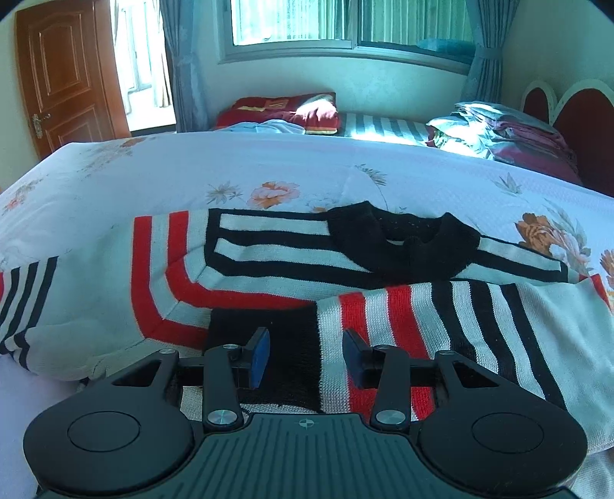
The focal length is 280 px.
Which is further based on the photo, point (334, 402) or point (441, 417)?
point (334, 402)

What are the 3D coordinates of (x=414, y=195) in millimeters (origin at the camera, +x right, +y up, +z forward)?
(134, 85, 326)

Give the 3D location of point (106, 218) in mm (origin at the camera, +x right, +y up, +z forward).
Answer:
(-267, 63, 314)

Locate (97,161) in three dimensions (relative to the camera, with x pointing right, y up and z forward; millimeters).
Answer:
(-437, 221, 457)

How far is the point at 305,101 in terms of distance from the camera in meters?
1.418

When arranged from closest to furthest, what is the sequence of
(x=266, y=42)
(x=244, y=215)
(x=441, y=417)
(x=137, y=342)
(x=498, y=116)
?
(x=441, y=417)
(x=137, y=342)
(x=244, y=215)
(x=498, y=116)
(x=266, y=42)

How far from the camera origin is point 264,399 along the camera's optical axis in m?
0.153

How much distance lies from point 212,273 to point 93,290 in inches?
4.70

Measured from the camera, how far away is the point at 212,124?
5.639ft

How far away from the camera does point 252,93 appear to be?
5.272 ft

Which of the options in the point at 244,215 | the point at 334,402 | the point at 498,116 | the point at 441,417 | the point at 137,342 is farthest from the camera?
the point at 498,116

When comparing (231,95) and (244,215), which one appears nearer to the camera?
(244,215)

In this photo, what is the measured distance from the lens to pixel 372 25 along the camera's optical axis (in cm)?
132.8

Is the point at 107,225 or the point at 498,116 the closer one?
the point at 107,225

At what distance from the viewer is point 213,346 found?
0.567ft

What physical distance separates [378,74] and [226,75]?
97.2 cm

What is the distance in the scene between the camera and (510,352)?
164 millimetres

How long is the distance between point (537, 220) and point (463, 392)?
37.3 cm

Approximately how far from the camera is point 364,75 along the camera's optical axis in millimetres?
1441

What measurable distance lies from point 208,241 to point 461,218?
278 mm

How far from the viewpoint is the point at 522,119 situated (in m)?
0.743

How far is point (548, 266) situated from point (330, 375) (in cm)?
26.3

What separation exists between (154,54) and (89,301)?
13.447 ft
